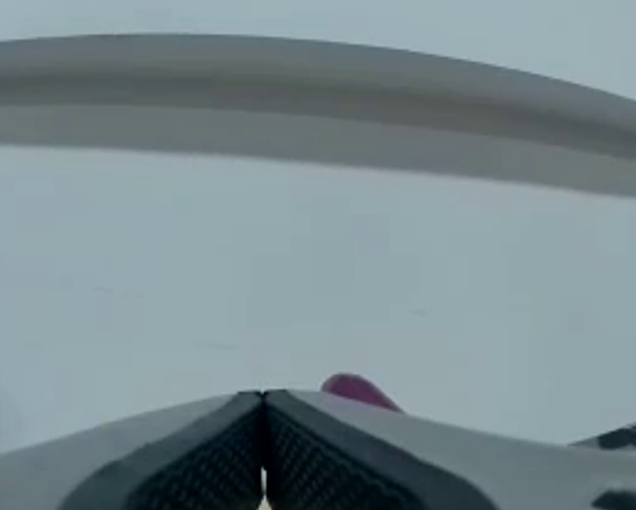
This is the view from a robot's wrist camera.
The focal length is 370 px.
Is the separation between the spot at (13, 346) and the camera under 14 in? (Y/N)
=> N
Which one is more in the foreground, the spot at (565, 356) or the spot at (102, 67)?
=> the spot at (102, 67)
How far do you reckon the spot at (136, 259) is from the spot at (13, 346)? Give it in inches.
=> roughly 13 in
